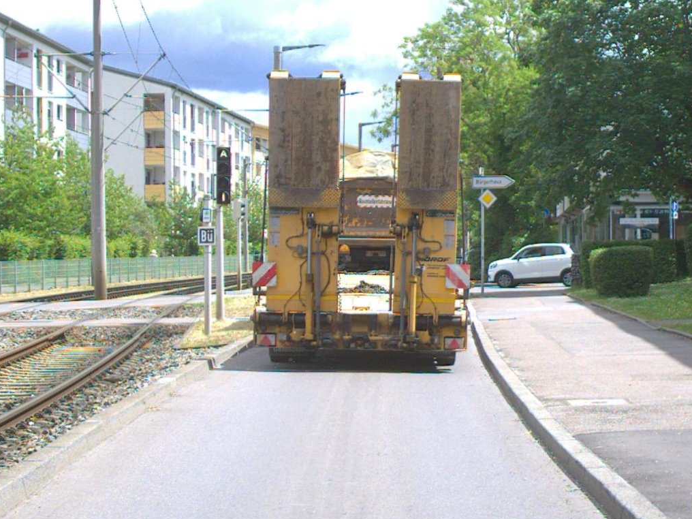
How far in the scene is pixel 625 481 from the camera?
1369cm

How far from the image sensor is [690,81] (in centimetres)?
6765

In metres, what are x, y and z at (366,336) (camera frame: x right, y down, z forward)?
(0.24, 0.90, 27.21)

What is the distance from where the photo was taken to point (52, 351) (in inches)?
1374

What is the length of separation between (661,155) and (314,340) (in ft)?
139

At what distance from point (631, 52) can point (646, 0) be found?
1.70 meters

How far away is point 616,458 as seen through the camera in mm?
15152

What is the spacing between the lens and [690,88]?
221 feet

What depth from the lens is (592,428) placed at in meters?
17.8

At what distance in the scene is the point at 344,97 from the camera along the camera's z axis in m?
26.9

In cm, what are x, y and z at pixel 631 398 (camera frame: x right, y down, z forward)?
(253, 123, 2067)

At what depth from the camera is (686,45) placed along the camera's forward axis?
6788cm

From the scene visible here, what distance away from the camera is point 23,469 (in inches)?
604

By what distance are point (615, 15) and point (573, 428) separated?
172 feet

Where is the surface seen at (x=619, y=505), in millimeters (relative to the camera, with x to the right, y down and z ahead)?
(1578, 1410, 13439)

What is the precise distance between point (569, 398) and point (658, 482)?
7.39m
